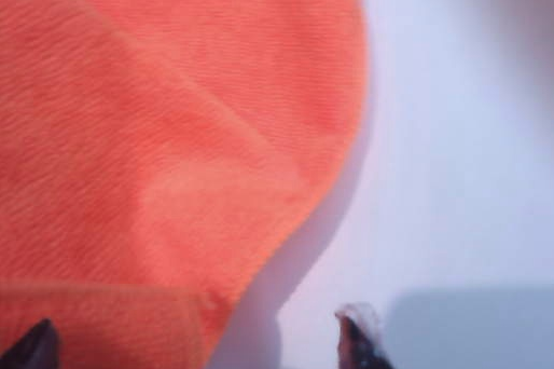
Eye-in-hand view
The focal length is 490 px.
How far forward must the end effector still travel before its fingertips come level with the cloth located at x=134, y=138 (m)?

Roughly 0.078m ahead of the tips.

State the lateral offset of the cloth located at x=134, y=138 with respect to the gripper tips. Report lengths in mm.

My estimate is 31mm left.

